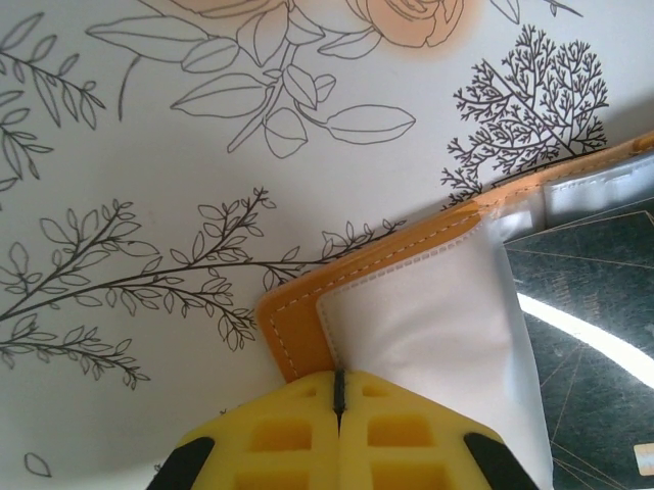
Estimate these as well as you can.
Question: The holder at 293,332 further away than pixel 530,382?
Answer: No.

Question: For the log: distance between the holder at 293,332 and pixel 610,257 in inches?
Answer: 3.4 inches.

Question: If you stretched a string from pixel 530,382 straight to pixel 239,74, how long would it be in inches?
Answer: 4.2 inches.

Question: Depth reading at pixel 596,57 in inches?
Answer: 3.9 inches.

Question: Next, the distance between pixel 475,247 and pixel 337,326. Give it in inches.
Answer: 1.5 inches.

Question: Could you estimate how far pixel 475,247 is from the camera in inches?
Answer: 3.8 inches.

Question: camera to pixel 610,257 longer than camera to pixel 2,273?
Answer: Yes.

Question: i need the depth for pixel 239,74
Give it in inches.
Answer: 3.0 inches.

